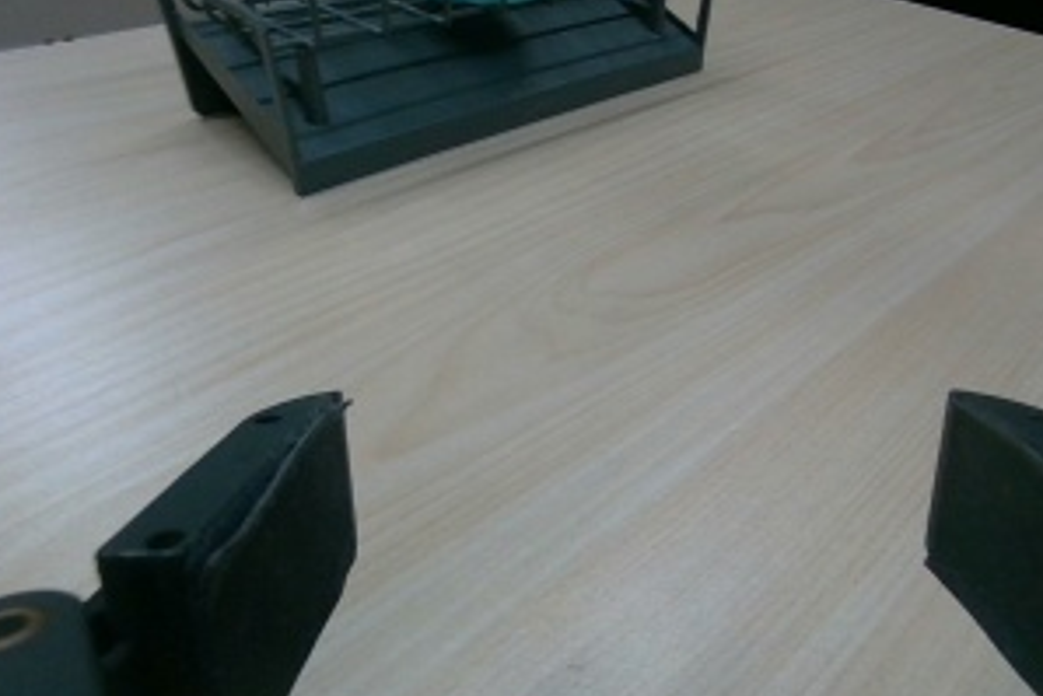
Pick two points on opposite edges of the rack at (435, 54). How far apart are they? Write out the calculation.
Physical size: about 21.1 cm
Edges: (211, 76), (673, 76)
Size in the image = 673 - 211 = 462 px
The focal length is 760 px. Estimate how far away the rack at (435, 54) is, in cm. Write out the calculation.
Depth = focal length * physical size / size in the image = 760 * 21.1 / 462 = 34.7 cm
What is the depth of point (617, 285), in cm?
24.0
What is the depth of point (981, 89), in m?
0.40
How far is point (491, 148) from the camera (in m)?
0.31
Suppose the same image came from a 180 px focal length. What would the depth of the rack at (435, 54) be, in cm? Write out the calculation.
Depth = focal length * physical size / size in the image = 180 * 21.1 / 462 = 8.2 cm
